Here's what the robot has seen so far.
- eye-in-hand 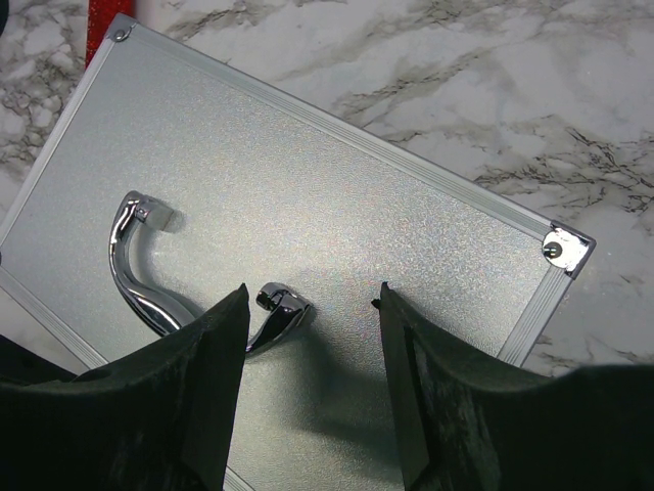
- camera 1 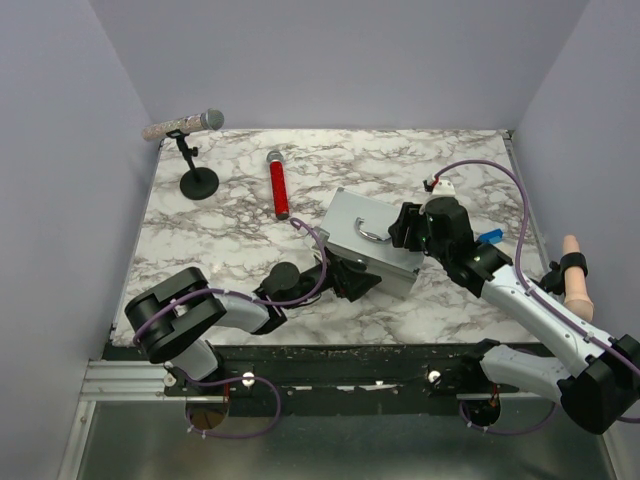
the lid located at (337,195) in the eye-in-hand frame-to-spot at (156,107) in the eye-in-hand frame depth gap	3.2 cm
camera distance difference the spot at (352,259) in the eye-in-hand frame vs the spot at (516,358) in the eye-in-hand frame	2.1 cm
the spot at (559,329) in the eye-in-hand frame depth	27.6 cm
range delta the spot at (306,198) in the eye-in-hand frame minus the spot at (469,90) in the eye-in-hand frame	-15.0 cm
